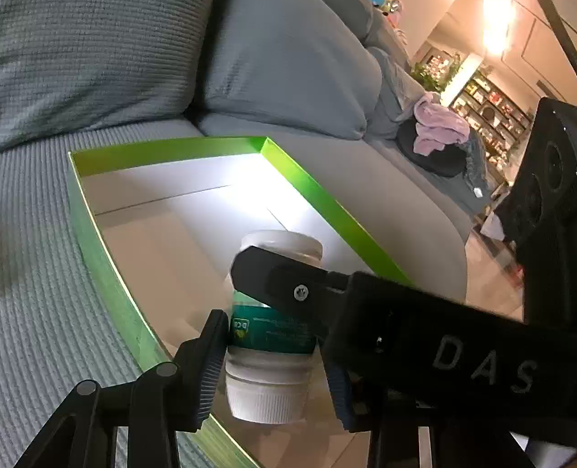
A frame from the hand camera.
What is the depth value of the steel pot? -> I can't see the steel pot here.
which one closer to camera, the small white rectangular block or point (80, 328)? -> No small white rectangular block in view, so I can't say.
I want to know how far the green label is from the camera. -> Estimated at 9.4 centimetres.
